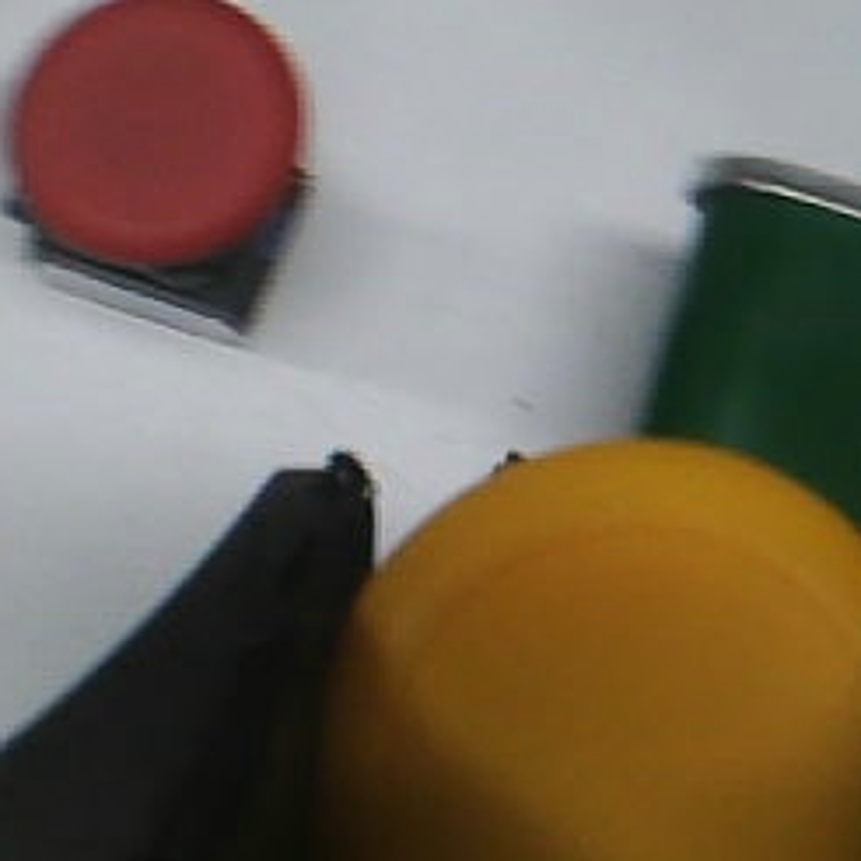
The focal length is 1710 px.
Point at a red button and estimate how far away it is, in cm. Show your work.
Location: (159, 110)
Edges: (12, 127), (302, 127)
Apparent size = 302 - 12 = 290 px
Actual size ≈ 3.7 cm
Distance from the camera = focal length * actual size / apparent size = 1710 * 3.7 / 290 = 21.8 cm
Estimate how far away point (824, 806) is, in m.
0.10
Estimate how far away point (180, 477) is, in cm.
28.7
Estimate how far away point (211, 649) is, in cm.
9.4
